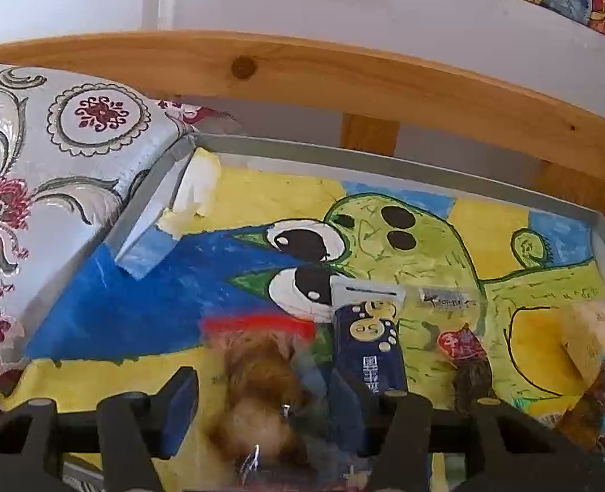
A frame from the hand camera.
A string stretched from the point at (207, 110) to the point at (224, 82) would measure twenty-eight millimetres.
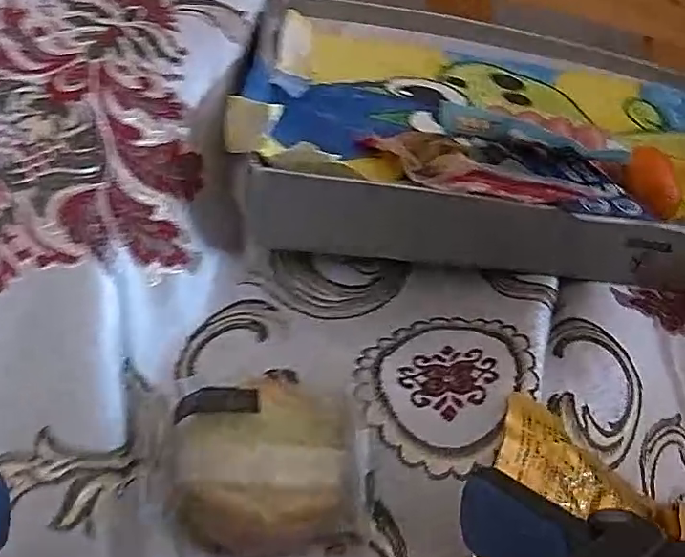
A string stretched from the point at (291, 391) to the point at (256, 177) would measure eighty-nine millimetres.
